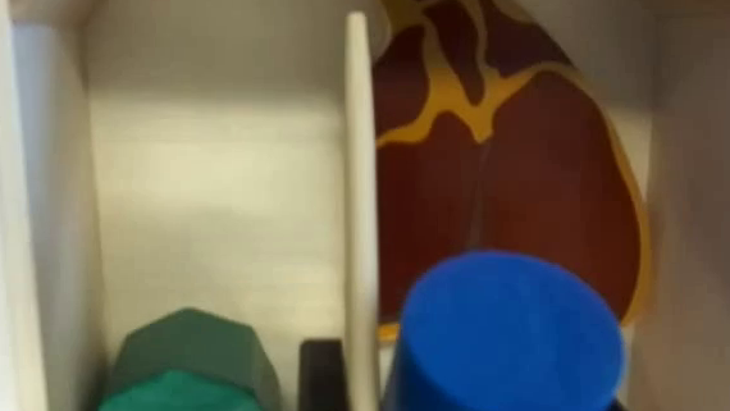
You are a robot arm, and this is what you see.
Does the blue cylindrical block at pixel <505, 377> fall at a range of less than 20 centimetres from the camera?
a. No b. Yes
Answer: b
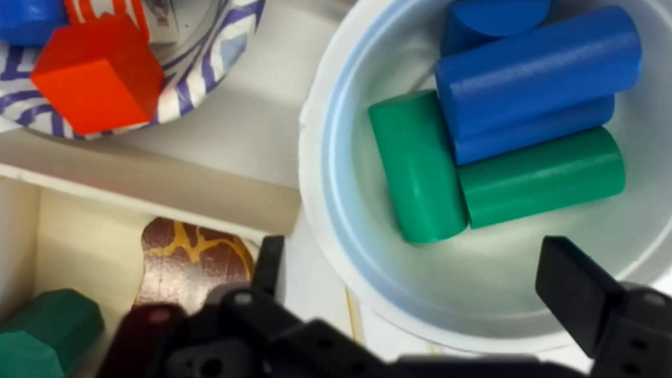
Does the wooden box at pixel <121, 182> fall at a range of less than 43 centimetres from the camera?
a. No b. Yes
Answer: b
